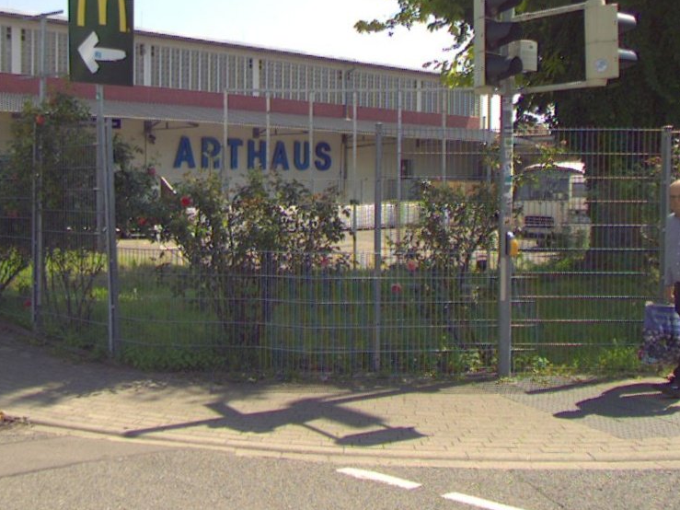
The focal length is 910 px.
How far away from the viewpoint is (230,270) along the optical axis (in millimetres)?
8269

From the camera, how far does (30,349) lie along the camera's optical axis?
8268mm

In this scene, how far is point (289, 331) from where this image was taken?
926 centimetres

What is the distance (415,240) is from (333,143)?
39.4 meters

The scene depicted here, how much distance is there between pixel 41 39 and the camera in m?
8.82

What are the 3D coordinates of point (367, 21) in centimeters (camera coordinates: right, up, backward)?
(52, 466, -1909)

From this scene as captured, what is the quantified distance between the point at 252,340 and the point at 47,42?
3.64 meters

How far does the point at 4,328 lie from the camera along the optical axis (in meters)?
9.10

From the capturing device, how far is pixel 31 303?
10644mm

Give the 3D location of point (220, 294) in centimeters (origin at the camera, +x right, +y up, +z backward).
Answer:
(-108, -34, -813)

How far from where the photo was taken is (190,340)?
796 centimetres

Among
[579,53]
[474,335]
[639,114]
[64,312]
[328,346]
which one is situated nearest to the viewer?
[328,346]

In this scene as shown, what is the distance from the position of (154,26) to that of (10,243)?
29.8m

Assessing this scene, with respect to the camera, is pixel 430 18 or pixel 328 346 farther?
pixel 430 18

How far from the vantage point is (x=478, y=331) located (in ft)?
32.1

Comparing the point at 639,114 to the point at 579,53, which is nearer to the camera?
the point at 639,114

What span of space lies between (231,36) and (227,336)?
35.3 meters

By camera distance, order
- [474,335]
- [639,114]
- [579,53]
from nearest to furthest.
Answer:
1. [474,335]
2. [639,114]
3. [579,53]

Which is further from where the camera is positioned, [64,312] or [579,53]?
[579,53]

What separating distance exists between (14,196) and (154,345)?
263 cm

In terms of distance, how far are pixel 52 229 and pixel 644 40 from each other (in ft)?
30.4

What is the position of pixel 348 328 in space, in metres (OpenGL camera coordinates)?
(0.04, -0.71, -9.40)

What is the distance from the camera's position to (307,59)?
150 ft
